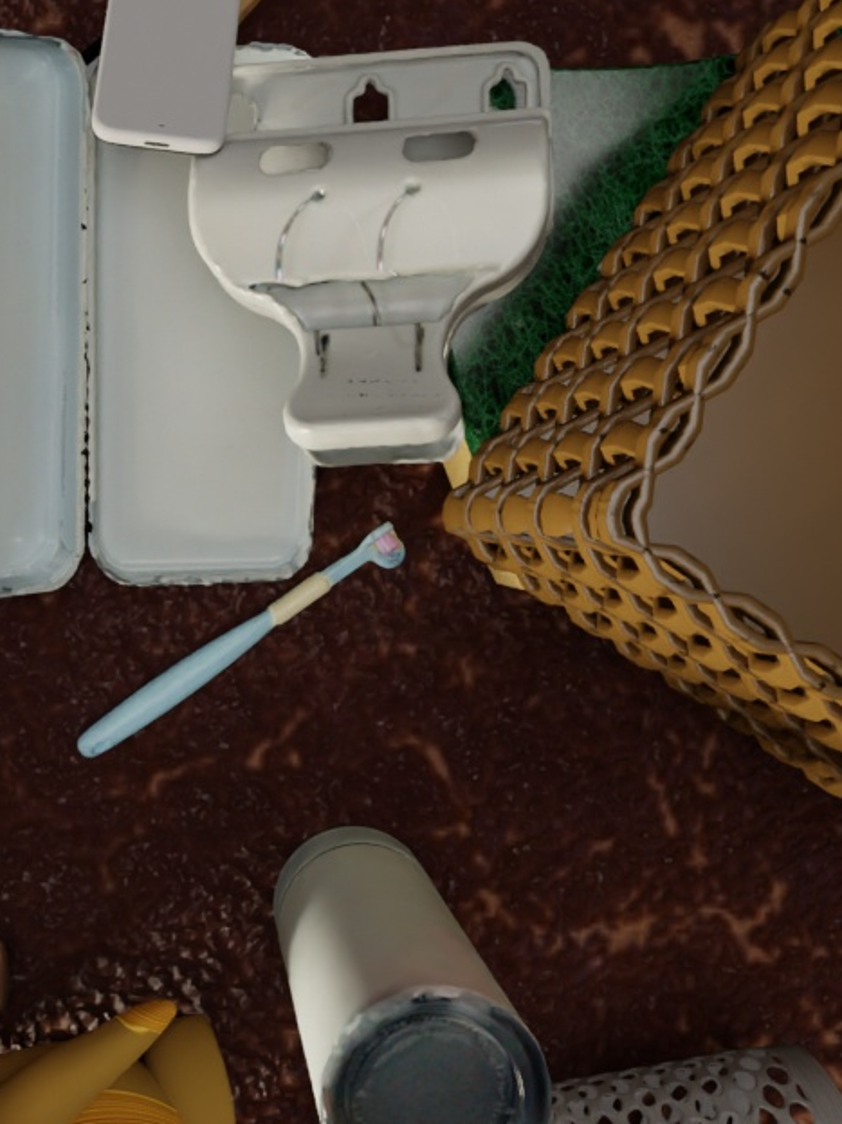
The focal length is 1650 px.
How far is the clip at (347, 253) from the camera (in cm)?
56.7
